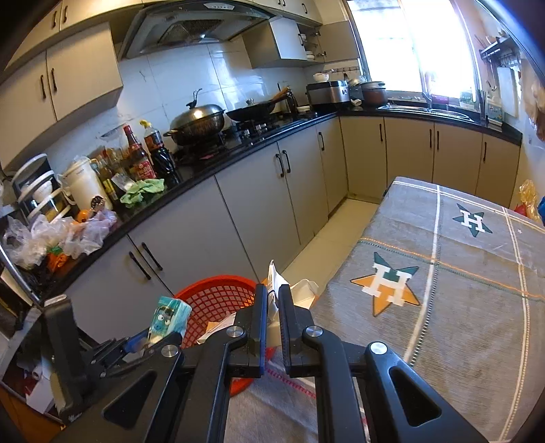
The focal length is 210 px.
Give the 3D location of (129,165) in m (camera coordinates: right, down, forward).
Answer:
(-0.648, -0.326, 0.773)

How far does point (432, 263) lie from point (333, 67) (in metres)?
2.080

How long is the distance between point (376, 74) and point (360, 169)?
1.028 metres

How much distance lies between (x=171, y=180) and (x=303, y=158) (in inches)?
29.40

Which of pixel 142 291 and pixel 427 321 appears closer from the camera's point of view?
pixel 427 321

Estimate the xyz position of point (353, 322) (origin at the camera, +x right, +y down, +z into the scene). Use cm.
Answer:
(10.1, 10.4, 22.1)

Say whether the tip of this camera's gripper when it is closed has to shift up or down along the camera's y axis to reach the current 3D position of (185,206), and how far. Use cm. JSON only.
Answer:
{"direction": "up", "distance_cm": 14.0}

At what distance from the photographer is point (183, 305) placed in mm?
228

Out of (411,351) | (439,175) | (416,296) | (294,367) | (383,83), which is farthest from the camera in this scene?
(383,83)

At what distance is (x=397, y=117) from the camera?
1.041 meters

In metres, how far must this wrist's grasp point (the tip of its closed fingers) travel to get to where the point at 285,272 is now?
1.177

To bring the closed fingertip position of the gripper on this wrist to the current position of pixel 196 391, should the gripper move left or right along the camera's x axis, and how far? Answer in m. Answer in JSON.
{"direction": "left", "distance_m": 0.022}

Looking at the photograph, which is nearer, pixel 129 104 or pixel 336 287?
pixel 336 287

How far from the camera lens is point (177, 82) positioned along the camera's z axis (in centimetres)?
93.7

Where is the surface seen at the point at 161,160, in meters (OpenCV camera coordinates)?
(-0.462, -0.323, 0.772)

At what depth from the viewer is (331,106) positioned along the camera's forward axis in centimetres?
130.5

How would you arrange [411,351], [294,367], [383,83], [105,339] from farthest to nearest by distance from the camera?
[383,83]
[105,339]
[411,351]
[294,367]

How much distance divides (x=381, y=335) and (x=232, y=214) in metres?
0.767

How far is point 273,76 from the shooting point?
1.445m

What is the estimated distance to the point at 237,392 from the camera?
7.09 inches

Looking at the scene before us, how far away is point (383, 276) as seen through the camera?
0.260 metres

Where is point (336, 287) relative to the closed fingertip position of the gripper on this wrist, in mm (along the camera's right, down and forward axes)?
(90, 34, 138)

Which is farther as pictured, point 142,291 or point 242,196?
point 242,196

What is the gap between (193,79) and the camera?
3.291 ft

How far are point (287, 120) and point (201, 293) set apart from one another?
1.250m

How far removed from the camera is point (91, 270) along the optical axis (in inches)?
19.12

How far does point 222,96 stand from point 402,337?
1564mm
